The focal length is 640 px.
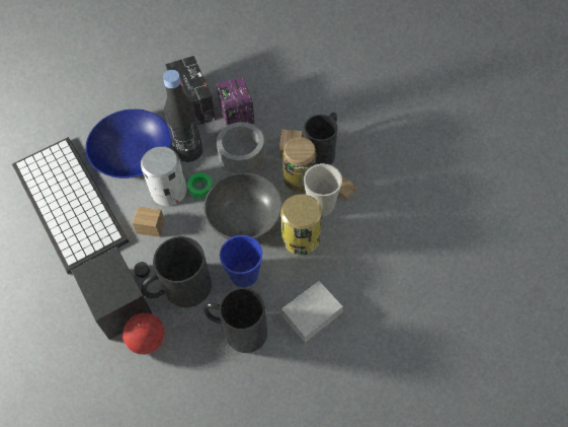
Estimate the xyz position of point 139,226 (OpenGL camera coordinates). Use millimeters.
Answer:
(-281, -26, -1245)

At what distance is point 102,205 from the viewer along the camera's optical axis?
1291 mm

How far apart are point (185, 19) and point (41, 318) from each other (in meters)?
0.805

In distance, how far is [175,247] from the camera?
117.1 cm

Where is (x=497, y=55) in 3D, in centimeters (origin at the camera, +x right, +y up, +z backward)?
(49.5, 36.6, -150.0)

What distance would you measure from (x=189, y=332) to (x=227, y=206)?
0.269 metres

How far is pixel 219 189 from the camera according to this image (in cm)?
128.5

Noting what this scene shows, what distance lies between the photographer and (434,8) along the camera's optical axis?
158.3 centimetres

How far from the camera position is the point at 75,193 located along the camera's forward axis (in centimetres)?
131.0

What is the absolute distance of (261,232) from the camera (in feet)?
4.113

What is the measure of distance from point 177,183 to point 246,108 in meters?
0.232

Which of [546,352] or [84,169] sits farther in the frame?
[84,169]

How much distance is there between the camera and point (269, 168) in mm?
1349

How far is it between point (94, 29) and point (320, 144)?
68.6 cm

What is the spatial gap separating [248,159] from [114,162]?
0.291 m

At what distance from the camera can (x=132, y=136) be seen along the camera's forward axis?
1.394 meters

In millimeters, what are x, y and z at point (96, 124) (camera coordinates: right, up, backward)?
(-399, 190, -1364)

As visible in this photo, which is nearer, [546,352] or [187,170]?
[546,352]

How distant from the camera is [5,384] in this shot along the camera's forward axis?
1125 mm

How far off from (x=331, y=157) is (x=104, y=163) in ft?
1.559
